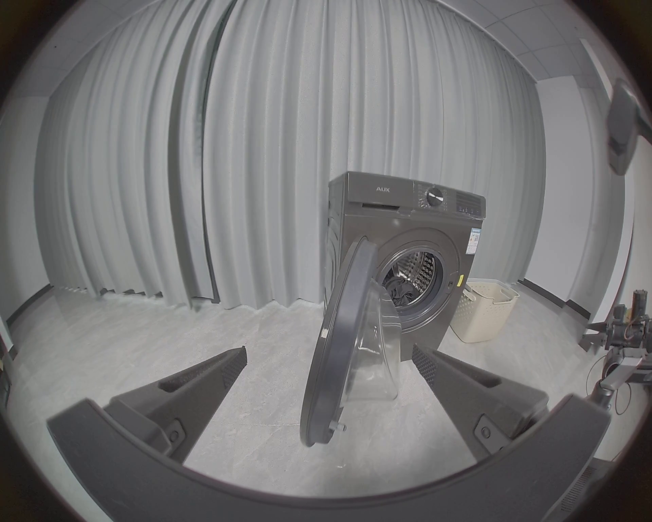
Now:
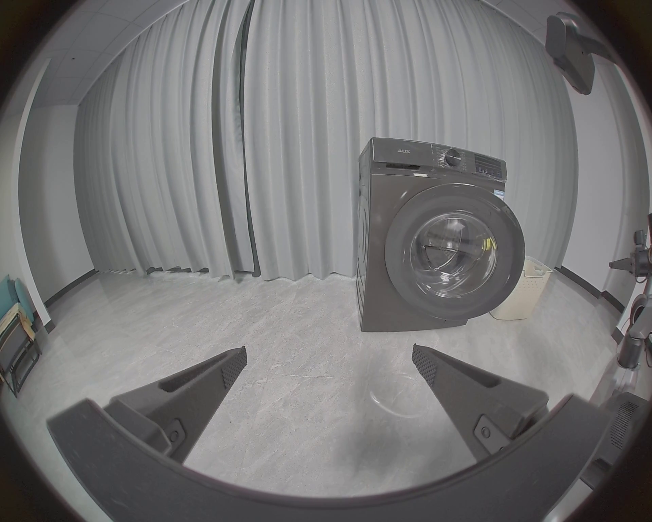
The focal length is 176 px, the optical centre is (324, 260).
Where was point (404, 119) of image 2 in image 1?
[379, 140]
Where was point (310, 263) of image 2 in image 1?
[274, 289]
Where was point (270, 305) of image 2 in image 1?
[232, 340]
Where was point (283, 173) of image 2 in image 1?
[244, 193]
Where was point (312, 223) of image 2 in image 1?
[276, 249]
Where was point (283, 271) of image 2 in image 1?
[245, 299]
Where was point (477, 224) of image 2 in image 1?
[452, 262]
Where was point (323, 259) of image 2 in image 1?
[288, 286]
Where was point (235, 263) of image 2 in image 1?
[192, 288]
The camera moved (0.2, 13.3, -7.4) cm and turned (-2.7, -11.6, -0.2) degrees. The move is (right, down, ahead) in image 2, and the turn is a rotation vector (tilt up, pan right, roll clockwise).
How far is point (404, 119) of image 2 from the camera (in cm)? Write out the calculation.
In image 1: (379, 140)
Lens distortion: too large to triangulate
Depth: about 86.7 cm
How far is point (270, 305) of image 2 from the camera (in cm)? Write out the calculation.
In image 1: (232, 340)
Lens distortion: too large to triangulate
Depth: about 108.3 cm
